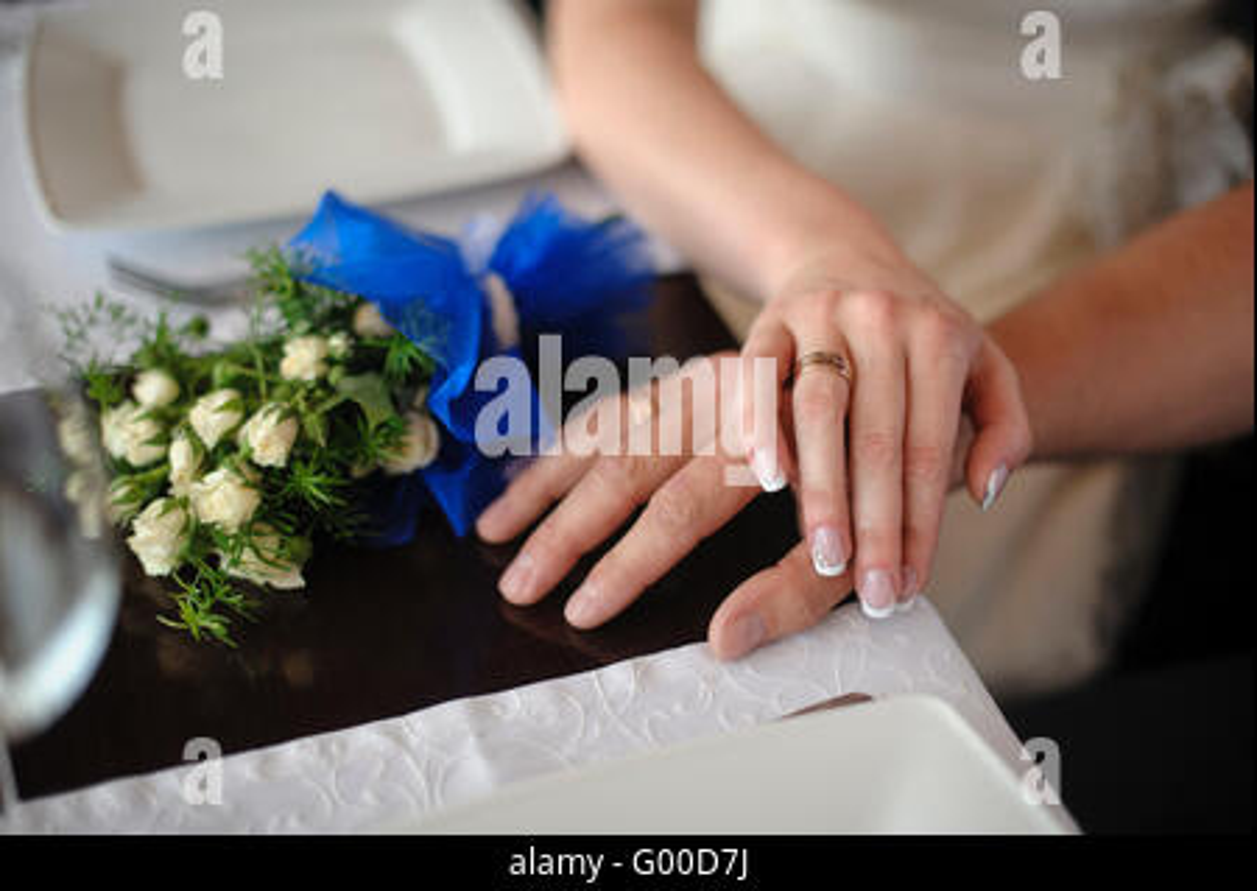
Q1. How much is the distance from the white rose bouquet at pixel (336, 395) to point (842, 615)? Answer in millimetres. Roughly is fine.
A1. 190 mm

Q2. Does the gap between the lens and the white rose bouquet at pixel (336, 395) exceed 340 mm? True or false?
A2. true

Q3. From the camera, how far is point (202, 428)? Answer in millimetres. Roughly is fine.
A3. 607 mm

